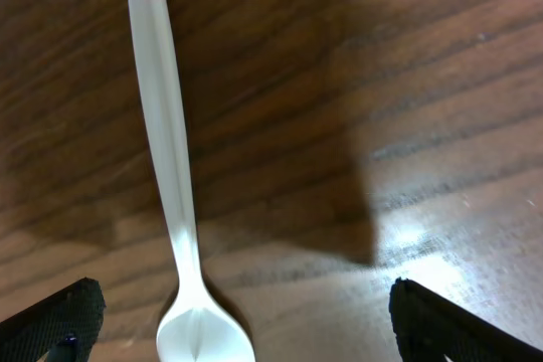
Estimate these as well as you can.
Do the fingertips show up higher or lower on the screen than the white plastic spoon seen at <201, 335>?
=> Higher.
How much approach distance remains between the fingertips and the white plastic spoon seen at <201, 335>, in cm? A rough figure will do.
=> Approximately 1 cm.
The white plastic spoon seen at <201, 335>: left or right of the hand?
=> Left.
